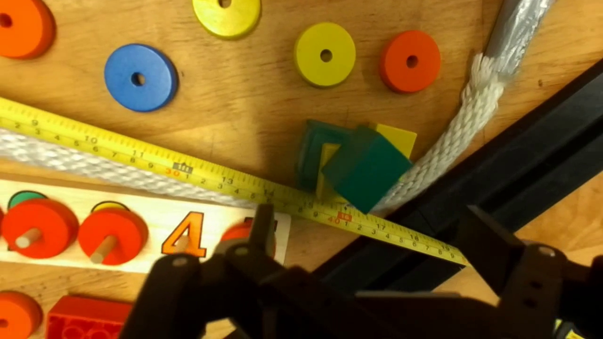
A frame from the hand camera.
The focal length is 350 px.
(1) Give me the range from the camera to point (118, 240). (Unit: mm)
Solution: 207
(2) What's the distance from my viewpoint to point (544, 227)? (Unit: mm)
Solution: 269
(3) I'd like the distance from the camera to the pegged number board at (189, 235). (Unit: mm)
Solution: 222
